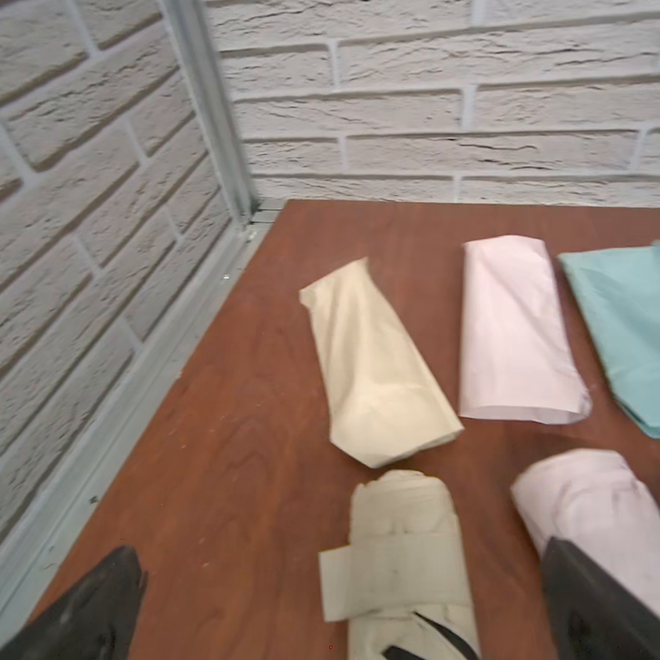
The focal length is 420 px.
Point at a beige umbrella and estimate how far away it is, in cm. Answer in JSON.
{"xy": [405, 569], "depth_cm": 20.5}
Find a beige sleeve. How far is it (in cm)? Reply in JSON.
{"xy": [371, 364], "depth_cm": 30.9}
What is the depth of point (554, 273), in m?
0.40
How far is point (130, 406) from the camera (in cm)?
39.5
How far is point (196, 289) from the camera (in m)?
0.50
